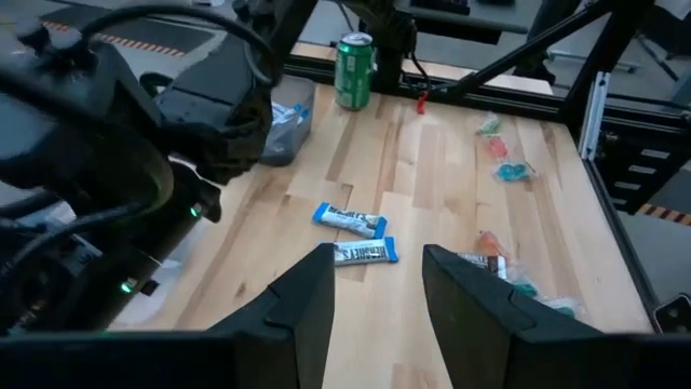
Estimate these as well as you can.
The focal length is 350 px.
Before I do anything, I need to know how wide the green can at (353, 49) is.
approx. 0.061 m

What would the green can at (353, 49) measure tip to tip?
approx. 0.127 m

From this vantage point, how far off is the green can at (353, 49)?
approx. 0.569 m

